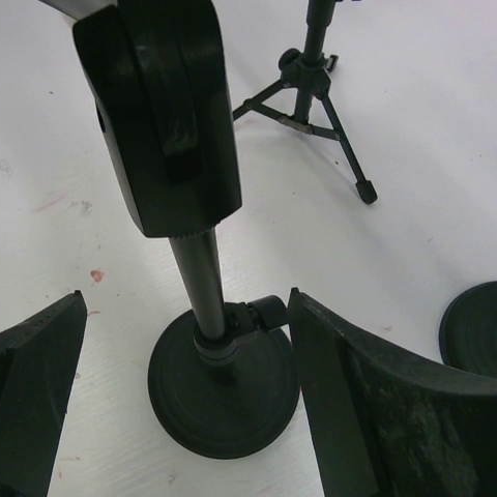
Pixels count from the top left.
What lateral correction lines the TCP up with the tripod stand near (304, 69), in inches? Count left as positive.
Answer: -3.6
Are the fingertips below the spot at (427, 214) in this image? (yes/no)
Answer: yes
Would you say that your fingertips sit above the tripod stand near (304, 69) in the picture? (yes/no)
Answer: no
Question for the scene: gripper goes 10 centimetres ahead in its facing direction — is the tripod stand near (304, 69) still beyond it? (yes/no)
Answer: yes
